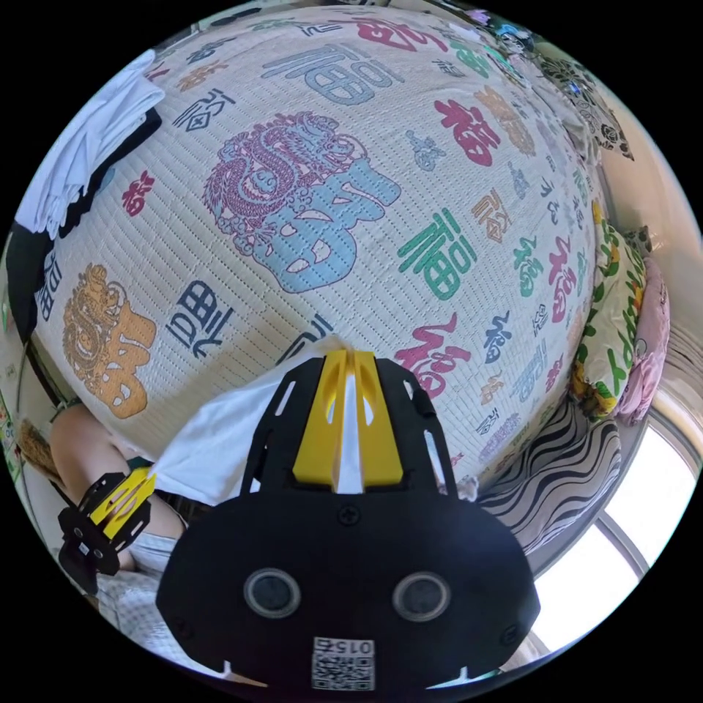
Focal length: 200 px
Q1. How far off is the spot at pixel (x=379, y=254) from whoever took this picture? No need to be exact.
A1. 25 centimetres.

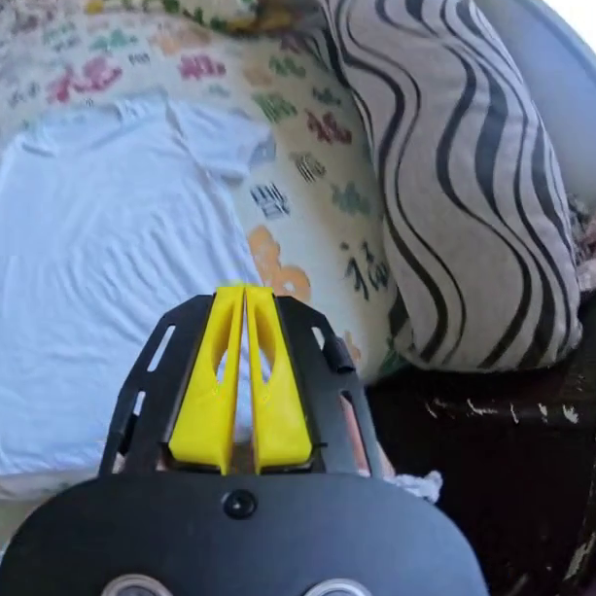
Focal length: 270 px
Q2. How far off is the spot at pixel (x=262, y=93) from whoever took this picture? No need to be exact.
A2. 53 centimetres.

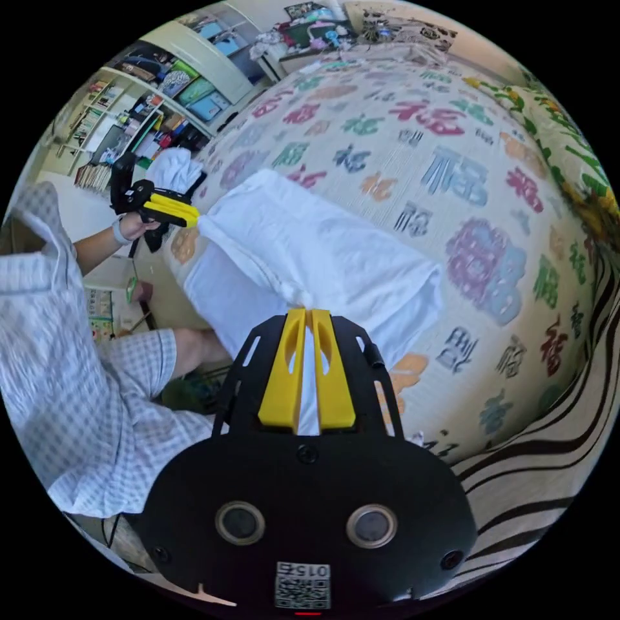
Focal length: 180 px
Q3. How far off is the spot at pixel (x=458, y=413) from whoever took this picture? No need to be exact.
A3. 22 centimetres.

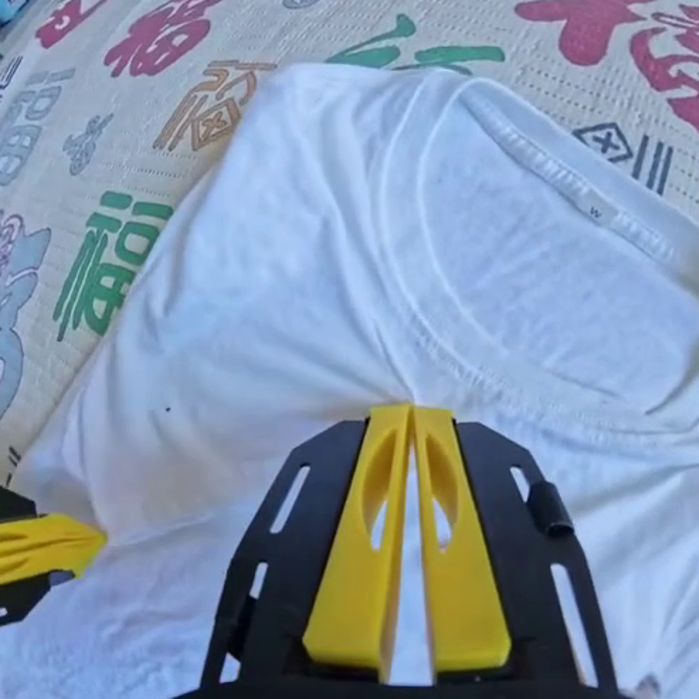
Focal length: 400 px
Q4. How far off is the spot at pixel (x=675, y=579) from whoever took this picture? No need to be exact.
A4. 13 centimetres.

